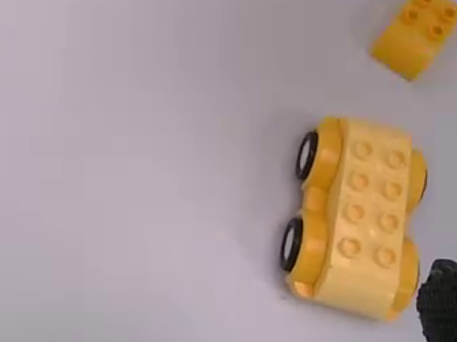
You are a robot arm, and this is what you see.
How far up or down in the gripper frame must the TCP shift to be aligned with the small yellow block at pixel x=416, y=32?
down 3.0 cm
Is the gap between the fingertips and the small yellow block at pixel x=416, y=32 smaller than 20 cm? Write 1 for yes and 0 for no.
0
